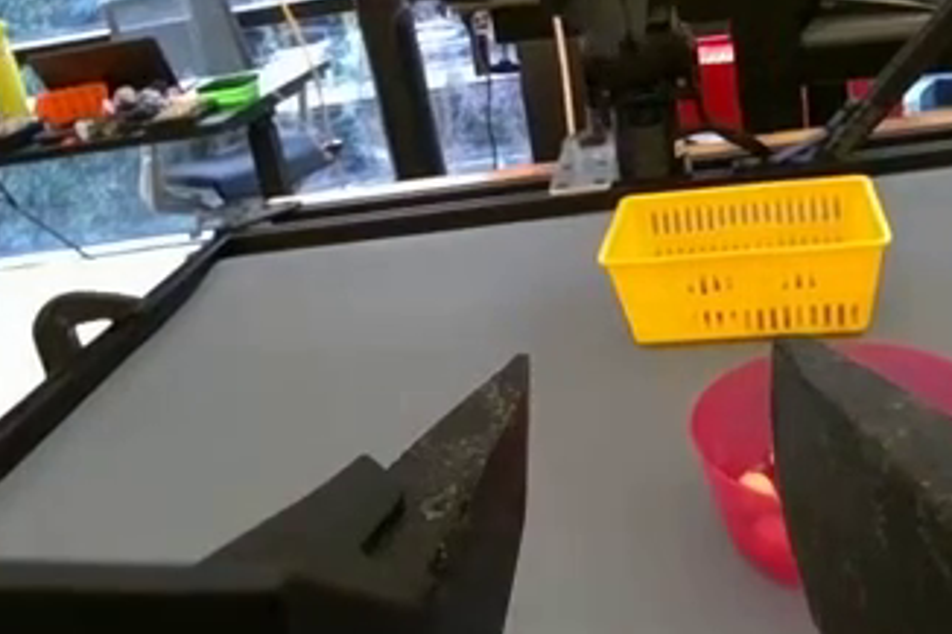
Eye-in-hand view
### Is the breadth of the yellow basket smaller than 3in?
No.

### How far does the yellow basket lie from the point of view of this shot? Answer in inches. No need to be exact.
20in.

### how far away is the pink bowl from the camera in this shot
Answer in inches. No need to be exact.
16in.

